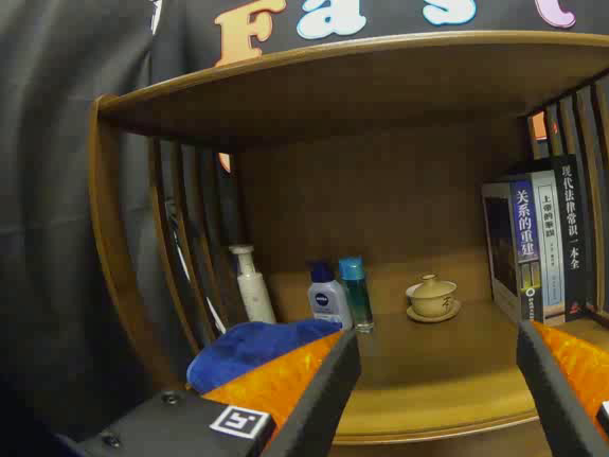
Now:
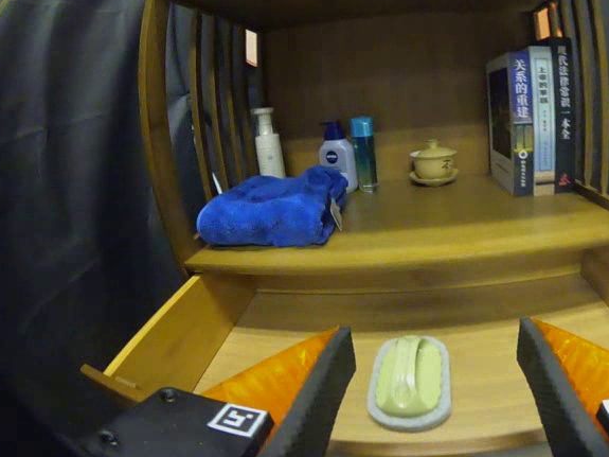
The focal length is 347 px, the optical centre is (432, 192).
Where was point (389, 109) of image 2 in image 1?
[378, 237]
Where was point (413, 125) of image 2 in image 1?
[407, 257]
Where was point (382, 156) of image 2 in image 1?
[376, 290]
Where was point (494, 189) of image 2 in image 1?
[499, 320]
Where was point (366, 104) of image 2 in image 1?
[354, 232]
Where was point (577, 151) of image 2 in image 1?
[588, 278]
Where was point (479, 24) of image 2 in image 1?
[469, 136]
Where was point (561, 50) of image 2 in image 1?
[566, 171]
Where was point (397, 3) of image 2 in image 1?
[380, 121]
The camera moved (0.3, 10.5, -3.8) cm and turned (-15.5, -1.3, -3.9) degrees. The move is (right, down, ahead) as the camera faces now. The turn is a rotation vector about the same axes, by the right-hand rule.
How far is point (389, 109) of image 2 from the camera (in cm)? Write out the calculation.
In image 1: (378, 237)
Lens distortion: too large to triangulate
Estimated depth ≈ 65.0 cm
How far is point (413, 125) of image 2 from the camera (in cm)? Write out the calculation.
In image 1: (407, 257)
Lens distortion: too large to triangulate
Estimated depth ≈ 66.3 cm
